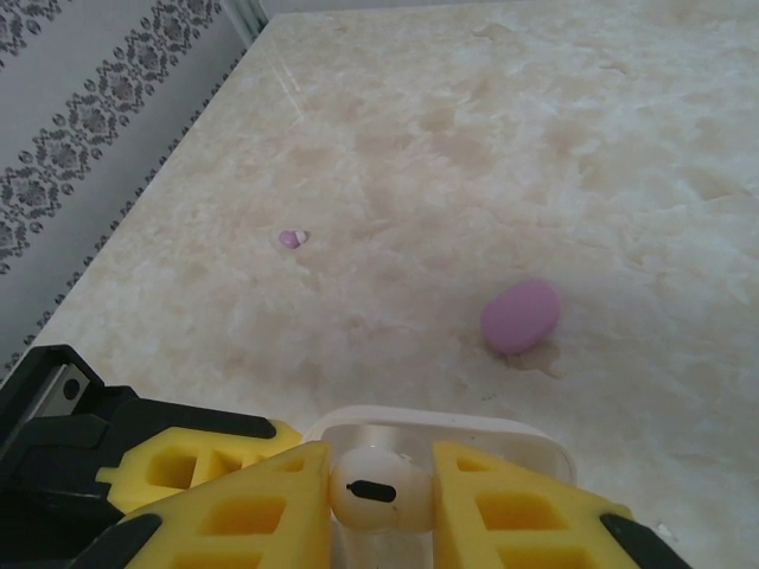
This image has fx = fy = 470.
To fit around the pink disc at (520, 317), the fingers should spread 4.2 centimeters.
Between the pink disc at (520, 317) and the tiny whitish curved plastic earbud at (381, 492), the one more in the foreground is the tiny whitish curved plastic earbud.
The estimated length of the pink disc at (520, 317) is 6.0 centimeters.
